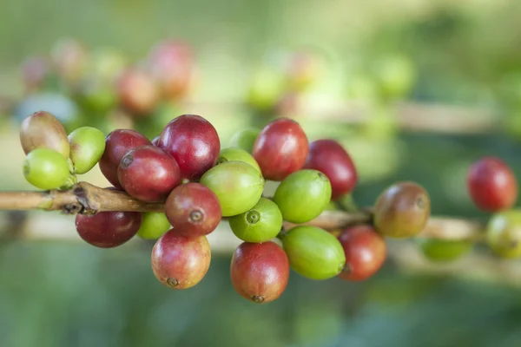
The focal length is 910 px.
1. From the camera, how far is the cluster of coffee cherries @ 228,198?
~21.8 cm
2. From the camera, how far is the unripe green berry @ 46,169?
~20.4 cm
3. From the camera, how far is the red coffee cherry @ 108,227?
~22.2 cm
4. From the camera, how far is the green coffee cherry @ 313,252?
~23.6 cm
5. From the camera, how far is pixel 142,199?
~21.5 cm
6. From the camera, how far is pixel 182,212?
~20.8 cm
